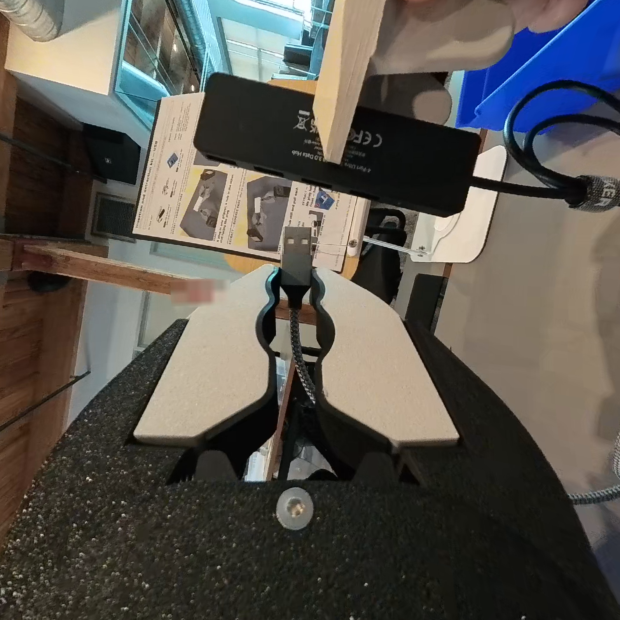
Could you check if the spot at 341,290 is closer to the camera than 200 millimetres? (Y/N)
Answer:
Y
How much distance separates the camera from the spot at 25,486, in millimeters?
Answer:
3886
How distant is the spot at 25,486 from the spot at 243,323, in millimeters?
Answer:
5638
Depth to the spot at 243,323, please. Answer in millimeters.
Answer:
92
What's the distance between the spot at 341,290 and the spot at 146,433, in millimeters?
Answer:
70
